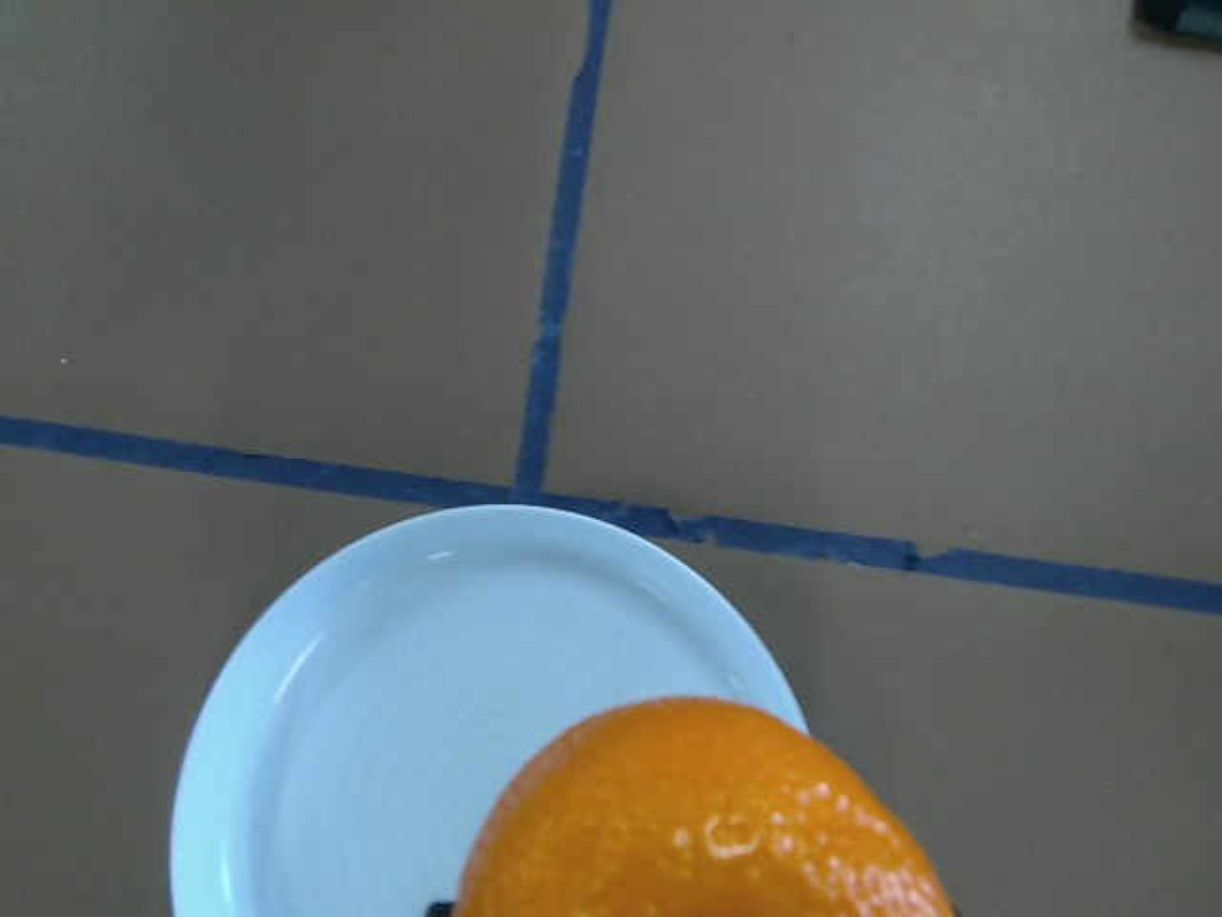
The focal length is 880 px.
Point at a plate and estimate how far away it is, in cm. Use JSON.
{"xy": [371, 717], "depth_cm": 28.1}
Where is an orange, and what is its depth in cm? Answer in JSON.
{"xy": [676, 807], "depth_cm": 14.9}
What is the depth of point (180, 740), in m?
0.285
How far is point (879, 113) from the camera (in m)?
0.324
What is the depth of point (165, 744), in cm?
28.5
